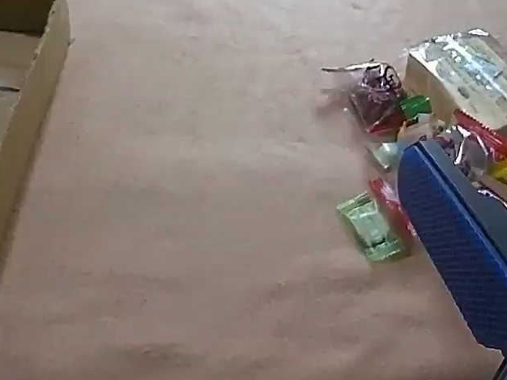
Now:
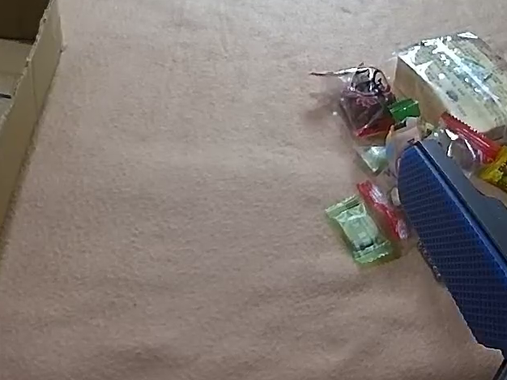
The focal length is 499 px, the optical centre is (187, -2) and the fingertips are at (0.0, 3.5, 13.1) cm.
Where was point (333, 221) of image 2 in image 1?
[344, 218]
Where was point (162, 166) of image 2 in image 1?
[170, 160]
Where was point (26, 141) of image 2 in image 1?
[33, 134]
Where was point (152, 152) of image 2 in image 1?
[161, 146]
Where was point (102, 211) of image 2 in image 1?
[110, 205]
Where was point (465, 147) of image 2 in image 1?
[477, 145]
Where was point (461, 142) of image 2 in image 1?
[473, 139]
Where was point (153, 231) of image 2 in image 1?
[161, 226]
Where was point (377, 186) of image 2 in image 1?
[388, 183]
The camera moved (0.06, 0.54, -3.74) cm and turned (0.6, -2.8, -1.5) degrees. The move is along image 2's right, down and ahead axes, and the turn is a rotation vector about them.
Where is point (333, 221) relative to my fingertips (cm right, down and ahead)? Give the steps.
Match in image 1: (344, 218)
Lens distortion: too large to triangulate
Depth ≈ 27.2 cm
Right of the camera ≈ 8.8 cm
Down from the camera ≈ 13.5 cm
From the fingertips = (right, down, depth) - fingertips = (8.8, 13.5, 27.2) - (0.0, 3.5, 13.1) = (8.8, 10.0, 14.1) cm
Would the fingertips close on that exact spot? no
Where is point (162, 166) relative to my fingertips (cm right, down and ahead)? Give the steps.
Match in image 1: (170, 160)
Lens distortion: too large to triangulate
Depth ≈ 31.3 cm
Right of the camera ≈ -1.6 cm
Down from the camera ≈ 11.0 cm
From the fingertips = (right, down, depth) - fingertips = (-1.6, 11.0, 31.3) - (0.0, 3.5, 13.1) = (-1.6, 7.5, 18.2) cm
Would the fingertips close on that exact spot? no
